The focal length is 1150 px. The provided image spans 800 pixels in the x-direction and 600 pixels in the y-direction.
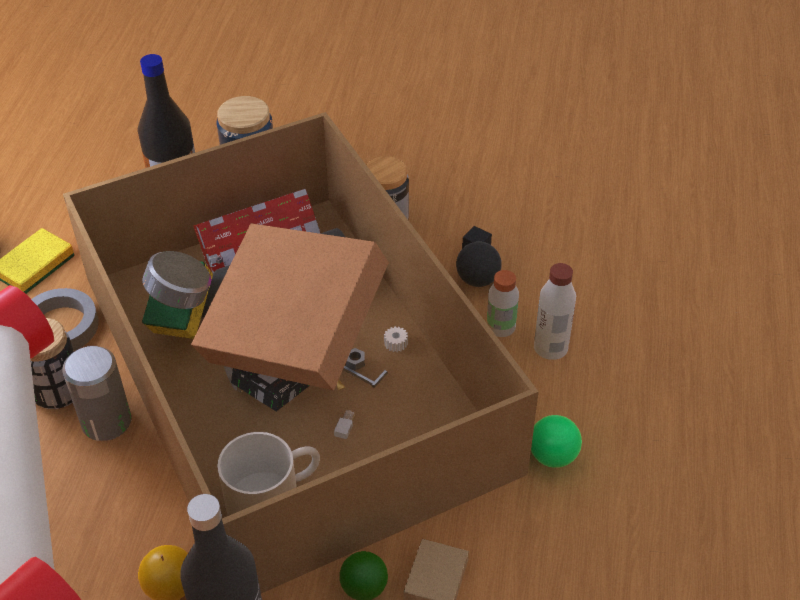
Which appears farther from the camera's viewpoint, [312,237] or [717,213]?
[717,213]

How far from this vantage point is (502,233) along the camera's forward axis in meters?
1.779

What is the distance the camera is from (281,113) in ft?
6.524

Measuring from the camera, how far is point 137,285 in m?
1.701

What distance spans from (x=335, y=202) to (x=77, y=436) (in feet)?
1.789

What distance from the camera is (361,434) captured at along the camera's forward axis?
1.513m

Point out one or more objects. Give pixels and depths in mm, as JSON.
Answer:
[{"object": "bottle", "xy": [503, 304], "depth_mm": 1583}, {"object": "ball", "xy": [556, 441], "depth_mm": 1433}]

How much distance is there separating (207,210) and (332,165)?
0.201 metres

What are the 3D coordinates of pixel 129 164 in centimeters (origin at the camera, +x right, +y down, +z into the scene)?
(-44.6, -22.4, 189.6)

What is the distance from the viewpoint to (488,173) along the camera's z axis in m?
1.877

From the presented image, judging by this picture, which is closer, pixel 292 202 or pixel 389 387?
pixel 389 387

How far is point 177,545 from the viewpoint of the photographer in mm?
1402

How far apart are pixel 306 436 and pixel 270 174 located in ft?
1.438

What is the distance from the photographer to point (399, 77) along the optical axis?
2.059m

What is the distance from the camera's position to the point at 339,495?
1295 mm

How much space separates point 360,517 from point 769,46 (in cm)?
128.4

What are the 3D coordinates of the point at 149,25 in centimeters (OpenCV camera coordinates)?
(-47.4, -52.0, 217.6)
